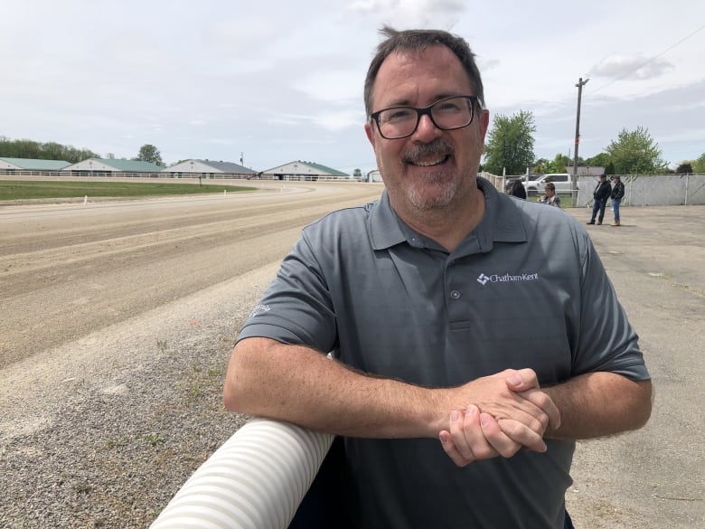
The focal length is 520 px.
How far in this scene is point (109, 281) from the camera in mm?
9164

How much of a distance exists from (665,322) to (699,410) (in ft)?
8.74

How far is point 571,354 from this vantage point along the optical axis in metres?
1.89

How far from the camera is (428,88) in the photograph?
204cm

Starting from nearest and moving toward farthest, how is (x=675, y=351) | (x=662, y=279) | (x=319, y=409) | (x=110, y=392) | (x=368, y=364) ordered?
(x=319, y=409) → (x=368, y=364) → (x=110, y=392) → (x=675, y=351) → (x=662, y=279)

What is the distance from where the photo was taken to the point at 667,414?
13.3ft

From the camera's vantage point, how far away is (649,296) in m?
7.81

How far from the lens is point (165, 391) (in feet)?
14.4

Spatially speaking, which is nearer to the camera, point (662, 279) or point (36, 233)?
point (662, 279)

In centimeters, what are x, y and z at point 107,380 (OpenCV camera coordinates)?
(-223, 105, 468)

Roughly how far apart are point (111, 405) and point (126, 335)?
211cm

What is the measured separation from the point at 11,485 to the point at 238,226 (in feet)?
52.0

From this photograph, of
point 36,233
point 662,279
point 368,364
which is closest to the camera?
point 368,364

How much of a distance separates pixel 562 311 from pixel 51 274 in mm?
10176

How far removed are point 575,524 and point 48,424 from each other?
11.9 feet

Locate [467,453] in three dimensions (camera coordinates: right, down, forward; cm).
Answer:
(33, 55, 150)

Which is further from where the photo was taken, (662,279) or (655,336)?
(662,279)

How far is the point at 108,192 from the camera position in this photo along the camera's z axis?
40.7 m

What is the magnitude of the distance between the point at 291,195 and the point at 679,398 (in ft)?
130

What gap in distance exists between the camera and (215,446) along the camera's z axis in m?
3.57

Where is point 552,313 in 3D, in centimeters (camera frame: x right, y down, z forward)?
(72, 18, 185)

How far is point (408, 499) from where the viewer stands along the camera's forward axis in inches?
72.6

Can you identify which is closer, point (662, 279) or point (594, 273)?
point (594, 273)
